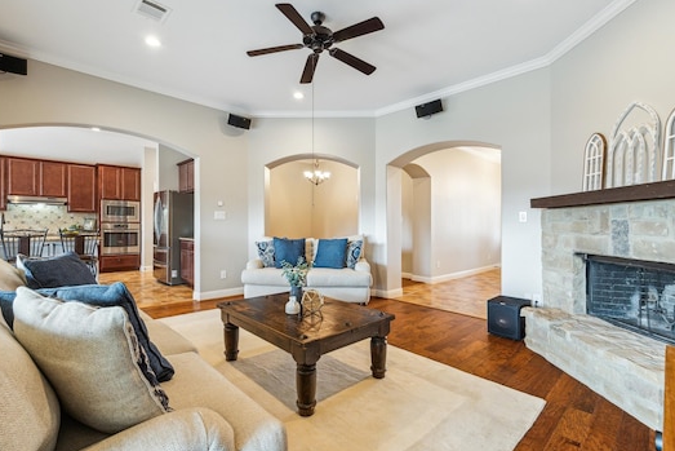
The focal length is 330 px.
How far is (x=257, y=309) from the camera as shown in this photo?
2783 mm

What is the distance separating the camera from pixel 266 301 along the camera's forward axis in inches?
119

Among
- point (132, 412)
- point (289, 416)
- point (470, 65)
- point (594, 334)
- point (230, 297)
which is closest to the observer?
point (132, 412)

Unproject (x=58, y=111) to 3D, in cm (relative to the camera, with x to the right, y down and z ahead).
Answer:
(-310, -126, 353)

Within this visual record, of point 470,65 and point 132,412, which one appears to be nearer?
point 132,412

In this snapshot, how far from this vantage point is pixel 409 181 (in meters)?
7.05

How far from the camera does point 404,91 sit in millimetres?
4471

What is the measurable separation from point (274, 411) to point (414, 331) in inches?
79.5

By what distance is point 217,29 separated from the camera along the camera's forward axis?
2.93 m

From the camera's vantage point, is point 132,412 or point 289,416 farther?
point 289,416

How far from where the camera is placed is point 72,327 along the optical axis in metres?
1.00

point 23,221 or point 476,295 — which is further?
point 23,221

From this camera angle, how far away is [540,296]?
12.0ft

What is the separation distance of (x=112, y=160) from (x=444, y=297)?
801 cm

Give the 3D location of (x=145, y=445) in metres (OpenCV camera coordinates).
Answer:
(-0.53, 0.60, 0.92)

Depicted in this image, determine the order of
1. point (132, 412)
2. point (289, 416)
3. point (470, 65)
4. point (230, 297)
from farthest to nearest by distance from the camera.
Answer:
point (230, 297)
point (470, 65)
point (289, 416)
point (132, 412)

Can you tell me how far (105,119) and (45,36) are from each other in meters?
0.97

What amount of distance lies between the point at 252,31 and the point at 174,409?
303cm

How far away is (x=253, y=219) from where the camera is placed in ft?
17.5

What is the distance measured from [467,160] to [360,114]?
11.1 feet

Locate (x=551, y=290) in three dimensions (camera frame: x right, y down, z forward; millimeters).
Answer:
(2119, 632, 3396)

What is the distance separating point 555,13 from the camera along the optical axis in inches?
111

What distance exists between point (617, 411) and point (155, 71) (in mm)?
5213
